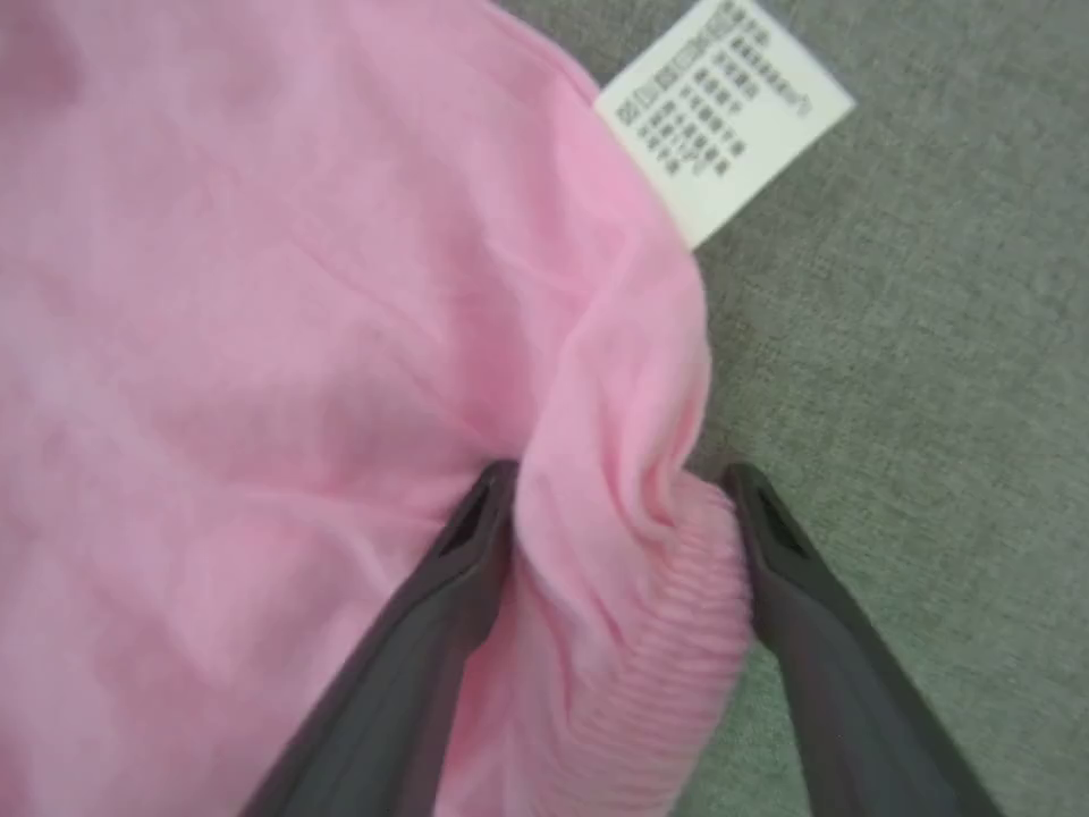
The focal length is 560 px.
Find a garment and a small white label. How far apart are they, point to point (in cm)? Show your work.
Garment: pixel (230, 474), depth: about 9.4 cm
Small white label: pixel (724, 100), depth: about 10.5 cm
Gap in the image plane: about 11.1 cm
Depth gap = 10.5 - 9.4 = 1.1 cm
Straight-line distance = sqrt(gap in the image plane^2 + depth gap^2) = sqrt(11.1^2 + 1.1^2) = 11.2 cm
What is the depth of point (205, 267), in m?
0.09
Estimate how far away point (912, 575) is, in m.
0.11
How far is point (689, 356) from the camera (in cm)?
9.2
